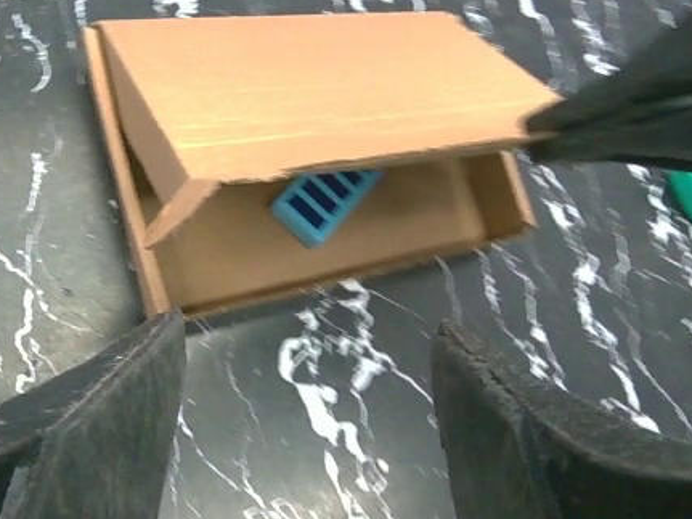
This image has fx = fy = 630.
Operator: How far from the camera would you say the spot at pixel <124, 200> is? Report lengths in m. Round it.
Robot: 0.25
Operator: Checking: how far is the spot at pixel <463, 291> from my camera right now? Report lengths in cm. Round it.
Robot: 35
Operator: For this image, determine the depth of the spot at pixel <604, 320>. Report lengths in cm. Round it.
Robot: 39
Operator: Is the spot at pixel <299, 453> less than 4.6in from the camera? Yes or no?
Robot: no
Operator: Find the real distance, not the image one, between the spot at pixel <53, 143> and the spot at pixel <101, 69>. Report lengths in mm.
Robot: 46
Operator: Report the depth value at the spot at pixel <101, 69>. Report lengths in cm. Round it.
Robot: 25
